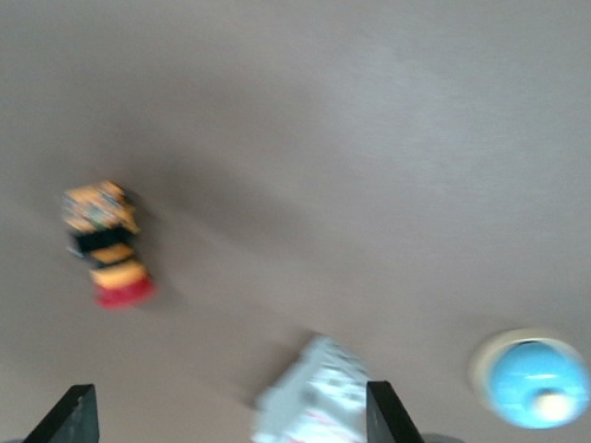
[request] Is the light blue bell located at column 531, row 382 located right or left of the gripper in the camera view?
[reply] right
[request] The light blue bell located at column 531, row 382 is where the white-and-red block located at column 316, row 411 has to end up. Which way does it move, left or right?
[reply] right
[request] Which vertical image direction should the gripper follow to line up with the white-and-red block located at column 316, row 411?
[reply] down
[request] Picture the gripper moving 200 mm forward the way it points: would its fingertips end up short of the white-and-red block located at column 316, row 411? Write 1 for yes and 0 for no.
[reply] 0
